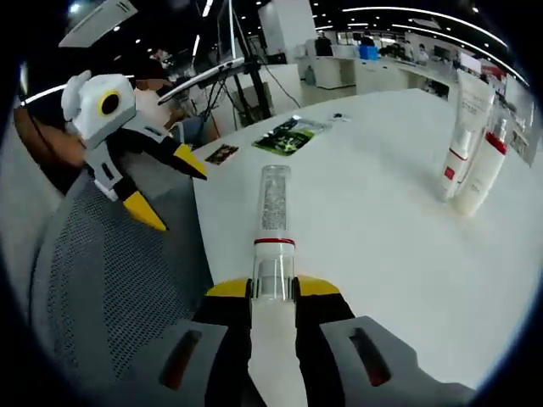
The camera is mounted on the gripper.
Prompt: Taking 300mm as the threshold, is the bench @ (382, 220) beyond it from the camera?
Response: No.

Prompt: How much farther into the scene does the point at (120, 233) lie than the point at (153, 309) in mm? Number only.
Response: 24

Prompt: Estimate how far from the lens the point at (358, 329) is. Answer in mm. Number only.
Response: 49

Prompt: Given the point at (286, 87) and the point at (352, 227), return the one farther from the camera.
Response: point at (286, 87)

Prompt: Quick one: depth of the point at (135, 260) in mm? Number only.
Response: 150

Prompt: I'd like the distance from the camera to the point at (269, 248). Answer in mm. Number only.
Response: 114

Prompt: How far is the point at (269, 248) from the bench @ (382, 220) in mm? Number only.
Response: 153

